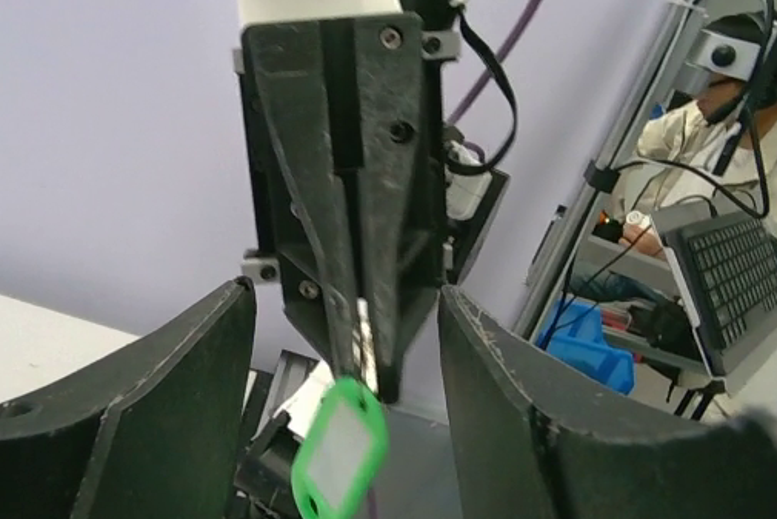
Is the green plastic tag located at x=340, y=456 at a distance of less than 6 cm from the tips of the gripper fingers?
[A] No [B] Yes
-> [B]
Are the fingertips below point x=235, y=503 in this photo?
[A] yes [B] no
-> [B]
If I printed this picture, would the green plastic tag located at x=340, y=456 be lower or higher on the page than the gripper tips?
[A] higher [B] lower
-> [B]
